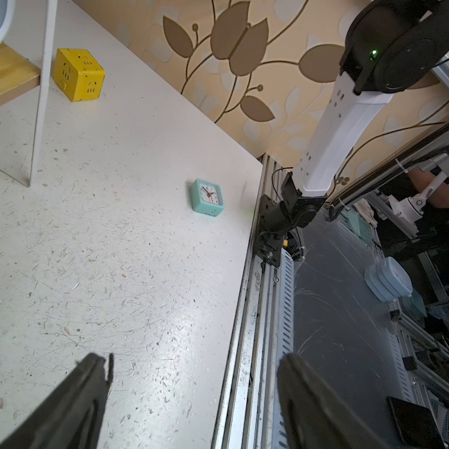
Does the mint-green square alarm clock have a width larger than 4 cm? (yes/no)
yes
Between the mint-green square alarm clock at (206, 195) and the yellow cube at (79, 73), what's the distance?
about 29.6 cm
